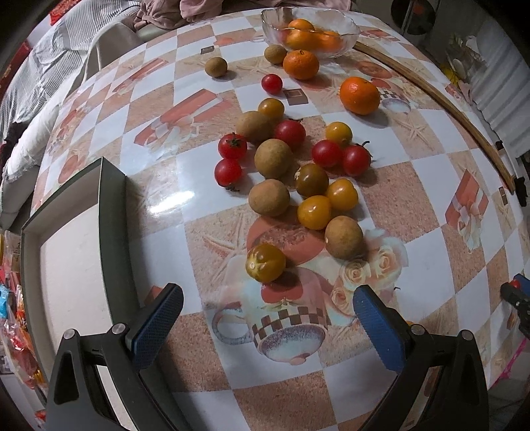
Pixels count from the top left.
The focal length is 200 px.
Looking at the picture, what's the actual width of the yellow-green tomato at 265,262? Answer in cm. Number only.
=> 2.2
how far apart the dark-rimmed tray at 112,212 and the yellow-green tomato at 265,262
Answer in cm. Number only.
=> 12.1
